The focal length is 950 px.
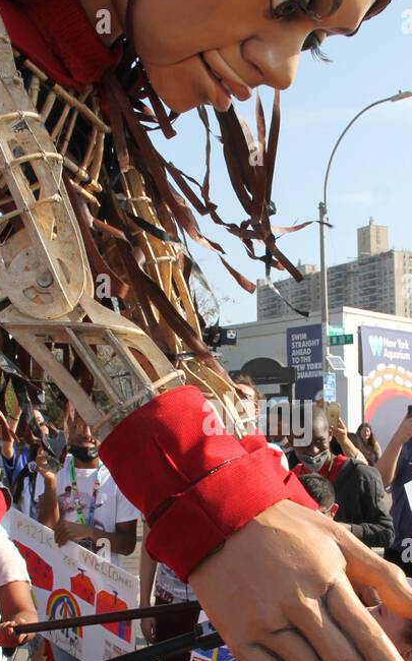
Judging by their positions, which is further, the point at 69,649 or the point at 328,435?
the point at 328,435

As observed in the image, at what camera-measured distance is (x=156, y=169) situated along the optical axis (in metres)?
1.71

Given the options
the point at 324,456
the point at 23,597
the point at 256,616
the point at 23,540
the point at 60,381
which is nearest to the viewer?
the point at 256,616

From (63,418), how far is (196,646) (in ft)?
1.76

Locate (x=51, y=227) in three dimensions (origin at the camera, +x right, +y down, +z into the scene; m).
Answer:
(-0.22, -0.14, 1.39)

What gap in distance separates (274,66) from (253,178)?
0.27 metres

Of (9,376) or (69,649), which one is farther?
(69,649)

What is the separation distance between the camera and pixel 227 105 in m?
1.65

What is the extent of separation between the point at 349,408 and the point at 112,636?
14004 mm

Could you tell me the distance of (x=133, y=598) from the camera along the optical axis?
11.0ft

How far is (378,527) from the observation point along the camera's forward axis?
493 centimetres

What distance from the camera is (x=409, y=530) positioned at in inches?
186

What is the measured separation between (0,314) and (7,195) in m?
0.18

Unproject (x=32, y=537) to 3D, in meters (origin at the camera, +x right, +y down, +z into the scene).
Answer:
(-0.80, 0.94, 4.29)

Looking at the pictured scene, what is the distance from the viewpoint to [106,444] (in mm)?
1235

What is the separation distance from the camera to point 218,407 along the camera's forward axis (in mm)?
1475

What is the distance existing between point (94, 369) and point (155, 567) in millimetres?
3383

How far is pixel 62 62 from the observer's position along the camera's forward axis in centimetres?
163

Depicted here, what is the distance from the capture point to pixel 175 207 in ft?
5.71

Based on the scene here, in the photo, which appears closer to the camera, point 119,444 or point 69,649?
point 119,444

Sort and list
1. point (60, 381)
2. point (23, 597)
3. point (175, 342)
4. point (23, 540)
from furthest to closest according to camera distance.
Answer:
point (23, 540)
point (23, 597)
point (175, 342)
point (60, 381)

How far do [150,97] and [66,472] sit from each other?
418cm

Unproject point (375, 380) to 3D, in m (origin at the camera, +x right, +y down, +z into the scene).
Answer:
(3.23, 0.96, 17.95)
